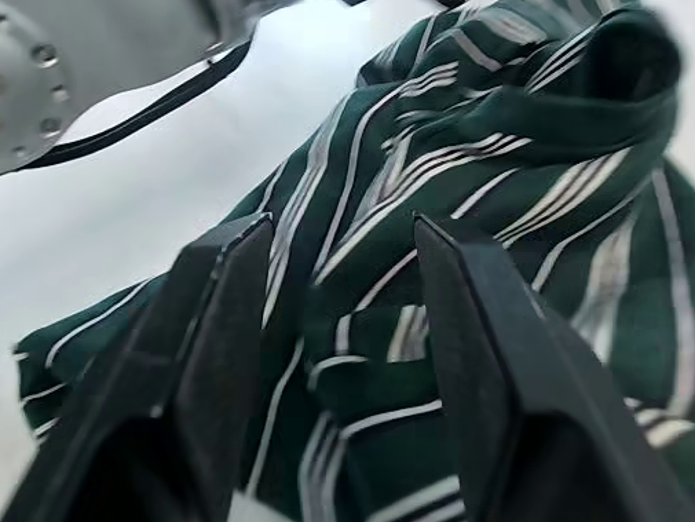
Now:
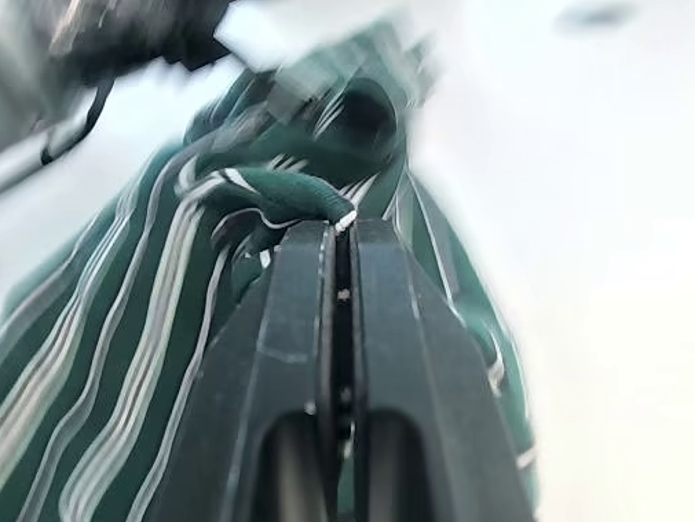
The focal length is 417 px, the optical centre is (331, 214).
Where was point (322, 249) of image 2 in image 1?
moved
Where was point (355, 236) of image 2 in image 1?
on the gripper
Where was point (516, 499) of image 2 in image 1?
on the gripper
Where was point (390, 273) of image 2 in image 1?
on the gripper
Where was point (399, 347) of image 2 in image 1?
on the gripper
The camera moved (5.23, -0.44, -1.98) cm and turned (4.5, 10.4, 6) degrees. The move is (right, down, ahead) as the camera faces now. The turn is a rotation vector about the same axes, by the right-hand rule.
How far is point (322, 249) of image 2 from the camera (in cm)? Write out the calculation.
Match in image 1: it moved, so can't triangulate
Estimated depth ~ 7.7 cm
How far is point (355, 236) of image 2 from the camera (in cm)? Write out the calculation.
Match in image 1: it moves with the camera, so can't triangulate
Estimated depth ~ 8.1 cm
